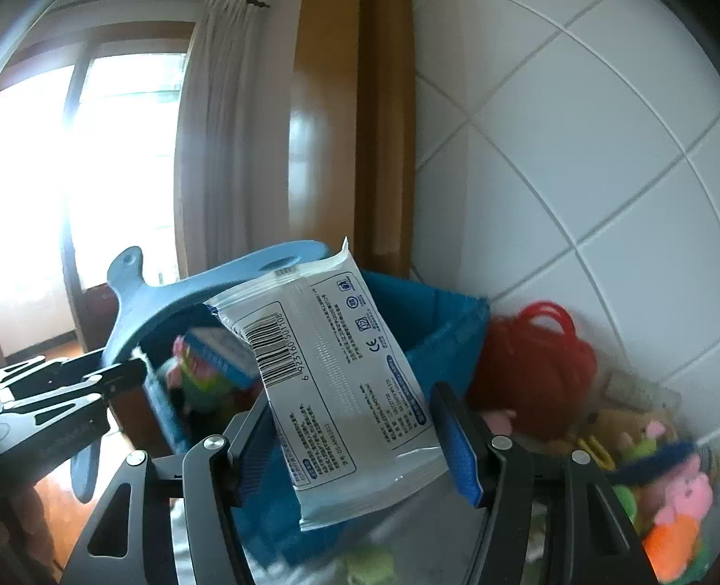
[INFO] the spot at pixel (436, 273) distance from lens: 78.2 centimetres
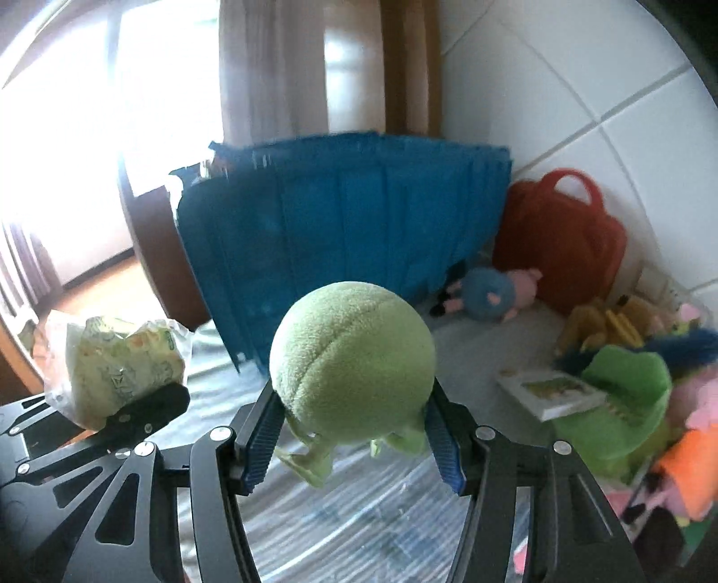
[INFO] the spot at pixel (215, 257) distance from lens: 20.3 centimetres
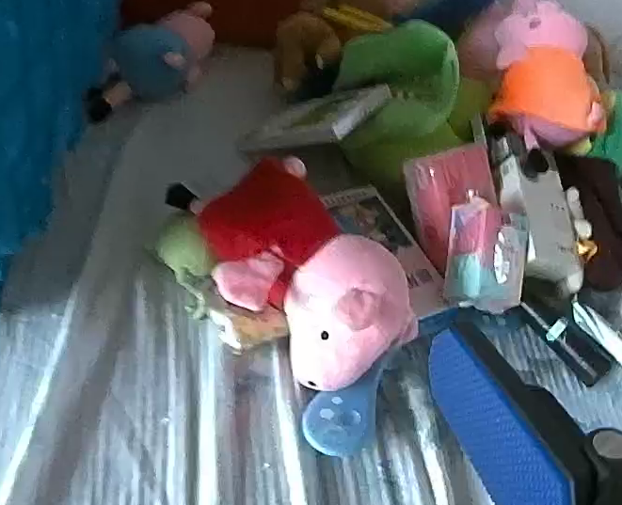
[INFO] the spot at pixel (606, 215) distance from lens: 57.5 centimetres
